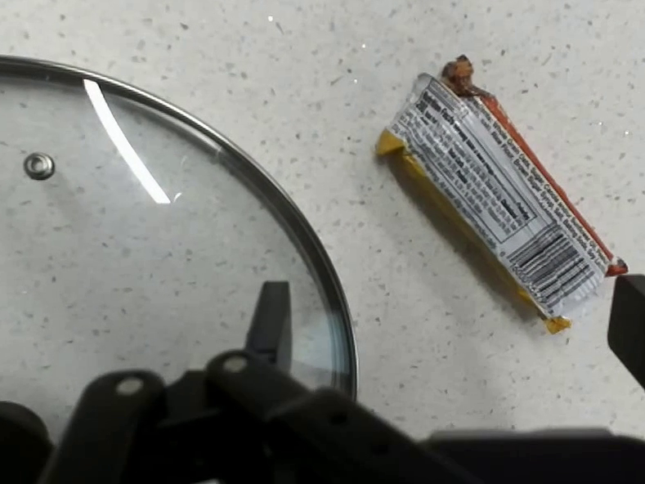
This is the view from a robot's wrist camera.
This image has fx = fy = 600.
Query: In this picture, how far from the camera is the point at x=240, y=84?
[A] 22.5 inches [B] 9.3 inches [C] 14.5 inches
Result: [B] 9.3 inches
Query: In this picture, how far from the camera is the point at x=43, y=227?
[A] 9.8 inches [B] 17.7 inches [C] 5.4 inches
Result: [A] 9.8 inches
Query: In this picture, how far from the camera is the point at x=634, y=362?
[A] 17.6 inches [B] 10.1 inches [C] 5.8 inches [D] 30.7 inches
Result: [C] 5.8 inches
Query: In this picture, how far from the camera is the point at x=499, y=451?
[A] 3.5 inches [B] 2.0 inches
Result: [A] 3.5 inches
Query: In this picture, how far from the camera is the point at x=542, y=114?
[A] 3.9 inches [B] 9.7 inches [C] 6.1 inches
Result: [B] 9.7 inches
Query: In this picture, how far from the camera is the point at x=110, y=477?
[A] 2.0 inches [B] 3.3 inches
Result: [B] 3.3 inches
